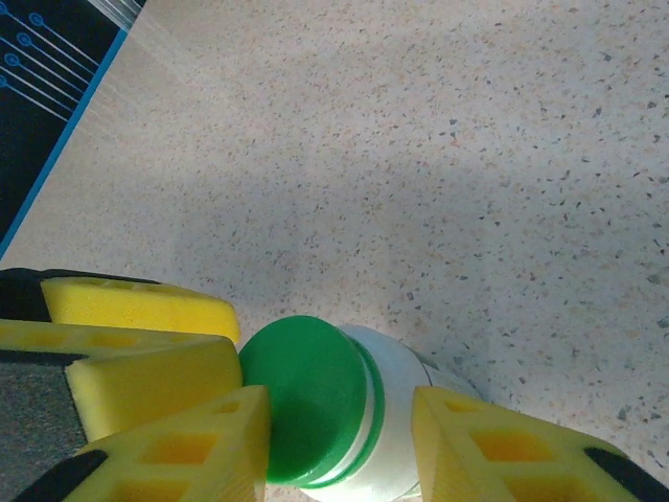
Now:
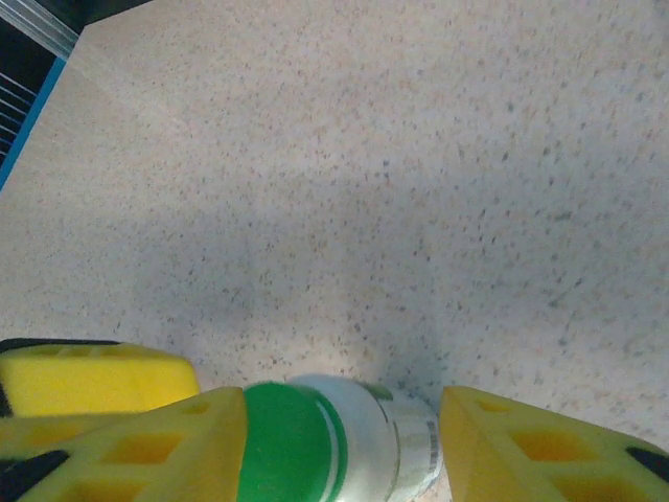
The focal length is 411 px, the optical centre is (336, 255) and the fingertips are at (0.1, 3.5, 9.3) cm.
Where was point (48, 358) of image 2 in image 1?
[92, 287]
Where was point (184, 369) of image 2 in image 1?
[226, 310]
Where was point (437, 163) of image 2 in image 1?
[513, 121]
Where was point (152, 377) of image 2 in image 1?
[193, 312]
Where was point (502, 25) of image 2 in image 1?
out of view
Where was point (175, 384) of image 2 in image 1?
[215, 321]
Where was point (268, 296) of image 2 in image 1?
[313, 260]
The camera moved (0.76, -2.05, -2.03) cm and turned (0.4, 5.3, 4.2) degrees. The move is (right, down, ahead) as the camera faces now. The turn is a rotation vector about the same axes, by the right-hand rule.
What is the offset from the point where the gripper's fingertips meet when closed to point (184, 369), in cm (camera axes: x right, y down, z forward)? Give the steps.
Match in image 1: (226, 310)
Lens distortion: small
Without the rotation = (226, 310) rotated by (-0.4, -5.3, -4.2) degrees = (189, 324)
Shift in y = 324 - 369 = -45 px
Pixels from centre = 324 - 255 = 69 px
Depth = (focal length × move down - pixels from centre × move ahead) / shift = (411 × (-2.05) - 69 × (-2.03)) / (-45) = (-842.55 - (-140.07)) / (-45) = -702.48 / (-45) = 15.6 cm
Right of the camera = (x - centre x) × depth / focal length = (184 - 336) × 15.6 / 411 = -5.8 cm
Down from the camera = (y - centre y) × depth / focal length = (369 - 255) × 15.6 / 411 = 4.3 cm
Offset = (right, down, depth) - fingertips = (-5.8, 4.3, 15.6) - (0.1, 3.5, 9.3) = (-5.9, 0.8, 6.3) cm
Between the fingers? no
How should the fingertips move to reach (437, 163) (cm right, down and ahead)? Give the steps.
Match in image 1: (513, 121)
Lens distortion: small
Without the rotation = (513, 121) rotated by (-0.4, -5.3, -4.2) degrees = (460, 118)
Shift in y = 118 - 163 = -45 px
Pixels from centre = 118 - 255 = -137 px
Depth = (focal length × move down - pixels from centre × move ahead) / shift = (411 × (-2.05) - (-137) × (-2.03)) / (-45) = (-842.55 - 278.11) / (-45) = -1120.66 / (-45) = 24.9 cm
Right of the camera = (x - centre x) × depth / focal length = (437 - 336) × 24.9 / 411 = 6.1 cm
Down from the camera = (y - centre y) × depth / focal length = (163 - 255) × 24.9 / 411 = -5.6 cm
Offset = (right, down, depth) - fingertips = (6.1, -5.6, 24.9) - (0.1, 3.5, 9.3) = (6.0, -9.1, 15.6) cm
Between the fingers? no
